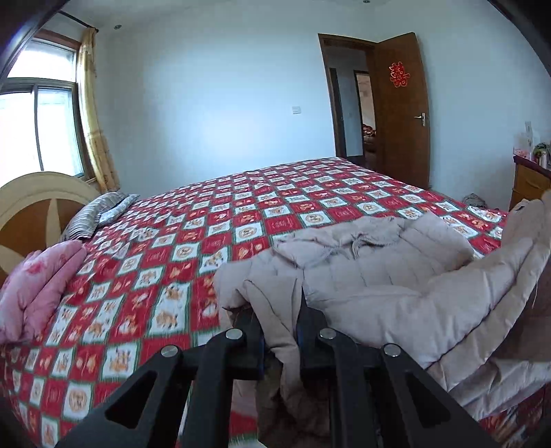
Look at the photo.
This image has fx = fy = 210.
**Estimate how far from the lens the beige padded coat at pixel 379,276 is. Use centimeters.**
30.6 centimeters

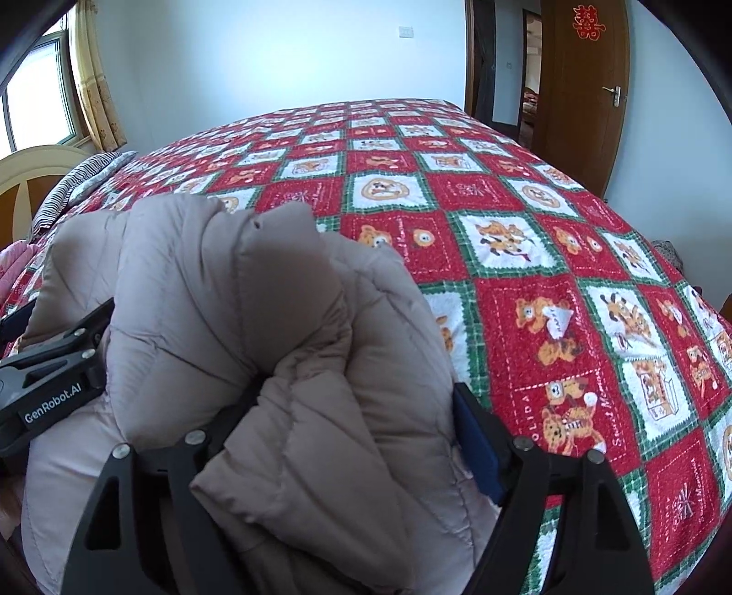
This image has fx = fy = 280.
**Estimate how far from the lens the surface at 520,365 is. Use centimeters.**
13.0 centimeters

